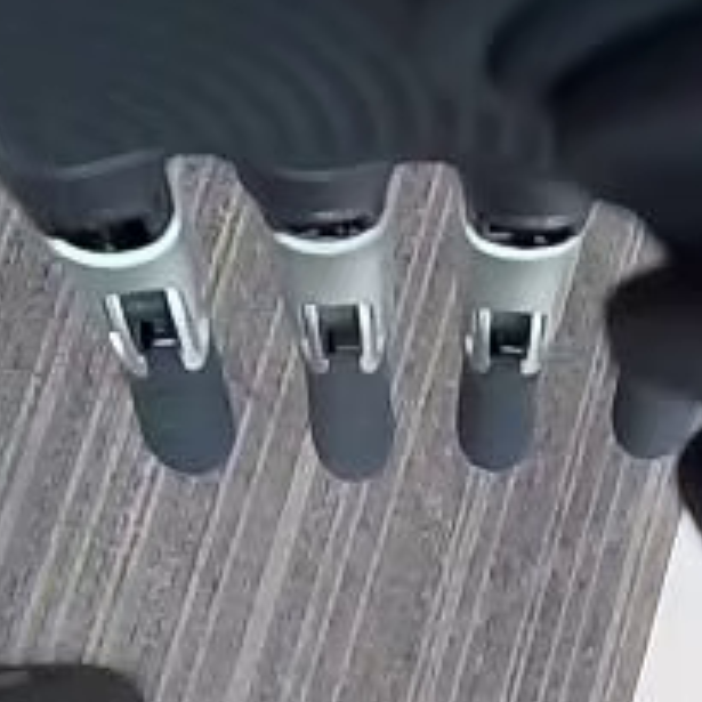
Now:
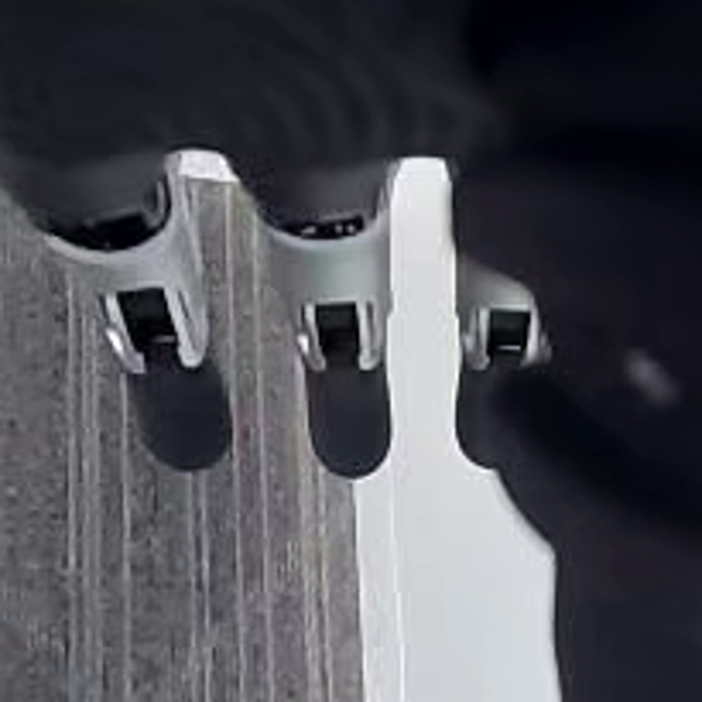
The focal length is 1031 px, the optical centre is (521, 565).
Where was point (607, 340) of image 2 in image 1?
on the gripper
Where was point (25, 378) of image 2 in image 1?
hidden
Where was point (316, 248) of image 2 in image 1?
on the gripper
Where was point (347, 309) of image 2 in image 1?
on the gripper
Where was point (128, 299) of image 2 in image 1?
on the gripper
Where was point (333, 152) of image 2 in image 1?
on the gripper
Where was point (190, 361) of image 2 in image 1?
on the gripper
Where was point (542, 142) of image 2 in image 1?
on the gripper
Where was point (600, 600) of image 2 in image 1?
on the gripper
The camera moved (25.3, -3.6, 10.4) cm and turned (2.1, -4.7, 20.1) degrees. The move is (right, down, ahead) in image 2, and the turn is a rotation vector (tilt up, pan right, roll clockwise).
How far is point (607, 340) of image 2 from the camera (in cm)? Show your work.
In image 1: it moves with the camera, so can't triangulate
Estimated depth ≈ 6.5 cm
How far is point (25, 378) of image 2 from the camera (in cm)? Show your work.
In image 1: hidden, so can't triangulate
Estimated depth ≈ 57.6 cm
